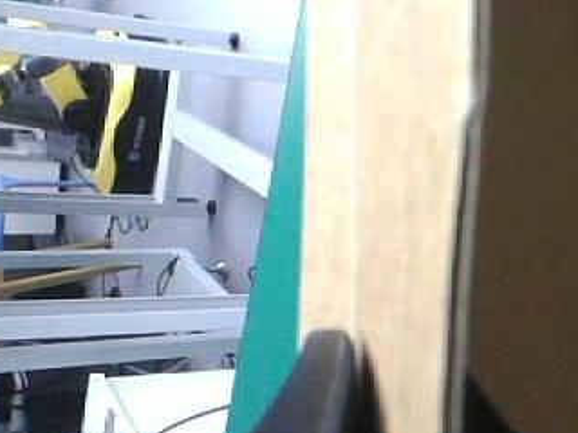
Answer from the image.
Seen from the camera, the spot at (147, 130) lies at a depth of 3.22 metres.
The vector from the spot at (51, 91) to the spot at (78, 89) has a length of 0.11 metres.
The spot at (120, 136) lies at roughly 3.24 metres from the camera.
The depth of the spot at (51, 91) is 3.29 metres.
